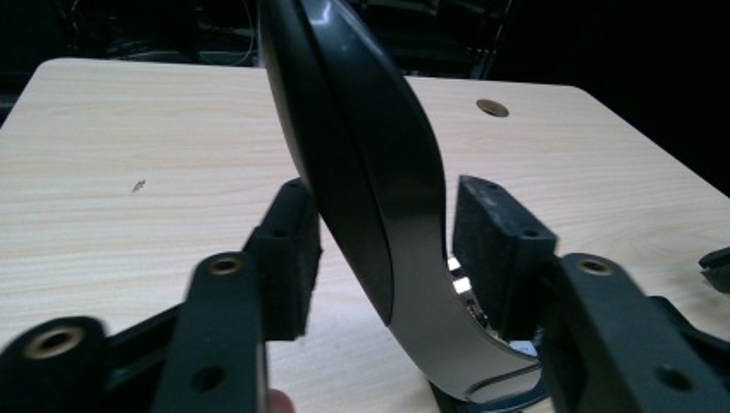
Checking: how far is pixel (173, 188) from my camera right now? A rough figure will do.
12 inches

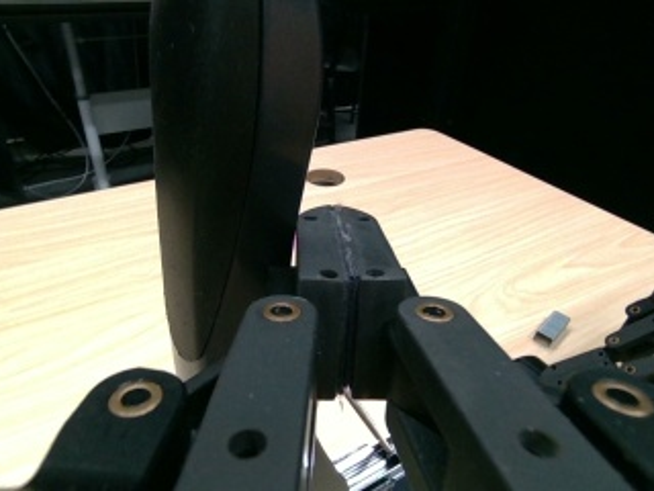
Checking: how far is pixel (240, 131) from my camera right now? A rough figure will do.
3 inches

